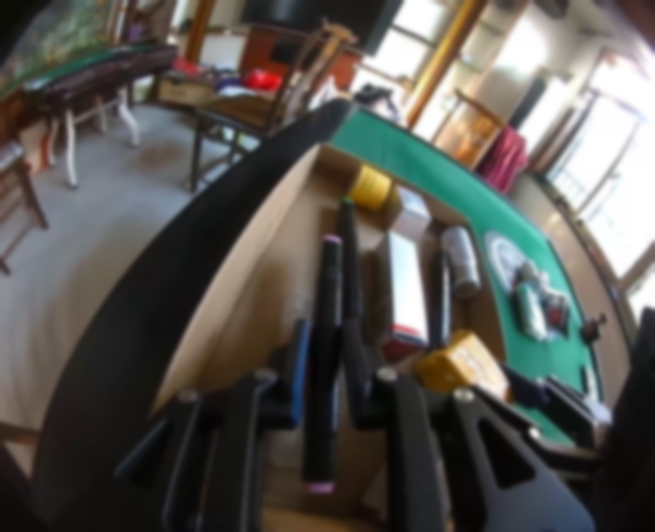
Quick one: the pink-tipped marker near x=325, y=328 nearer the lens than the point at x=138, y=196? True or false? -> true
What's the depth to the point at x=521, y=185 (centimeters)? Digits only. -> 156.1
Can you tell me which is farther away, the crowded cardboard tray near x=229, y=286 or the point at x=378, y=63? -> point at x=378, y=63
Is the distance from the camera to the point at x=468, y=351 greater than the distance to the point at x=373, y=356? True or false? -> true
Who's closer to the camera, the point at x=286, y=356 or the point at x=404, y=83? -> point at x=286, y=356
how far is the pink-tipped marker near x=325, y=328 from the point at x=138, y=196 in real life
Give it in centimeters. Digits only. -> 144.4
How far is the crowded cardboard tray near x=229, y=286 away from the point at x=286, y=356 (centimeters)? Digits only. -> 5.7
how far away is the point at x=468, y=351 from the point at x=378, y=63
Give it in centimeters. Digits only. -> 232.3
